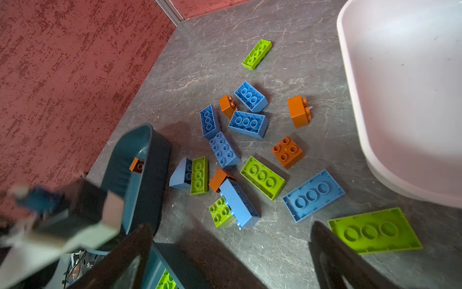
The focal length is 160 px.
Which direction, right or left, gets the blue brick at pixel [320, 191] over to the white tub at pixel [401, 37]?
right
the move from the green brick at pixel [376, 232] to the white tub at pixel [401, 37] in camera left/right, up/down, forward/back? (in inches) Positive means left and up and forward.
[-3.4, +8.3, +2.2]
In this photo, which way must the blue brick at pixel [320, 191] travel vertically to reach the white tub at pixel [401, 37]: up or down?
up
